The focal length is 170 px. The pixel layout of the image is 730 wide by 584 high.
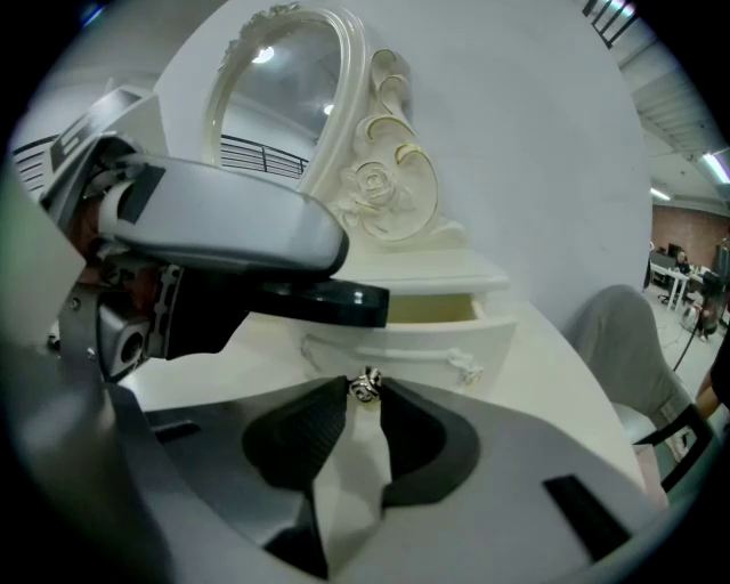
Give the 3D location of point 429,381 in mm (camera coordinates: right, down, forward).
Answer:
(42, 59, 104)

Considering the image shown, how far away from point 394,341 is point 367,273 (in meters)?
0.070

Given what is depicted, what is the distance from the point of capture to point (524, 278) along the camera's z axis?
220 mm

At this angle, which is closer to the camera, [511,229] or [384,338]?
[384,338]

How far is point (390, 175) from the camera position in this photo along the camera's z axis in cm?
19.4

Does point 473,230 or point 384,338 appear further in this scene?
point 473,230

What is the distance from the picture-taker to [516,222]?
0.654 feet

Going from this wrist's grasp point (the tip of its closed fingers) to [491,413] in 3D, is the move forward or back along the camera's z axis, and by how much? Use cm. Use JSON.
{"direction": "back", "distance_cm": 5.4}

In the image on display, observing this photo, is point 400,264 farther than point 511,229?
No

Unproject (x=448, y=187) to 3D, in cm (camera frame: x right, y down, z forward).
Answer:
(12.0, -15.5, 21.6)

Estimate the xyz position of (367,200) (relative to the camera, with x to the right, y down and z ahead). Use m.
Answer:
(0.001, -0.125, 0.213)

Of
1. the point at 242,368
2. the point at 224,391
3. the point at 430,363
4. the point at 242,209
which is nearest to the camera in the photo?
the point at 242,209

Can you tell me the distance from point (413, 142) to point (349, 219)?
14.2 cm

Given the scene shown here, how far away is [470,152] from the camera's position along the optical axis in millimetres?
186

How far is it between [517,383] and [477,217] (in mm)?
222

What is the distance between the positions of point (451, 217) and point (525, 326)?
0.185 metres

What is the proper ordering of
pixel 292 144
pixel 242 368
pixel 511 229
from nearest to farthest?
pixel 242 368, pixel 511 229, pixel 292 144

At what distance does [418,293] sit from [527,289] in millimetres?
251

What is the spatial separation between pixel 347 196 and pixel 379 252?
0.326ft

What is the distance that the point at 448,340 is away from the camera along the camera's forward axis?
3.78 inches

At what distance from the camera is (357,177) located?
211mm

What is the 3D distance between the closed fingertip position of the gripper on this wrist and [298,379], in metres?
0.093

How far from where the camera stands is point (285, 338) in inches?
9.32

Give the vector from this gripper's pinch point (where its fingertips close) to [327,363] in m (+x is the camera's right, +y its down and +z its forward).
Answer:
(-0.022, 0.000, 0.016)

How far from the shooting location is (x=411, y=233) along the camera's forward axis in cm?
22.4

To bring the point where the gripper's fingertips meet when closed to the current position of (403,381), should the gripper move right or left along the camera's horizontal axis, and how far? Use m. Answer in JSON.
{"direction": "right", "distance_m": 0.029}

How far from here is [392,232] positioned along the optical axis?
0.235 metres
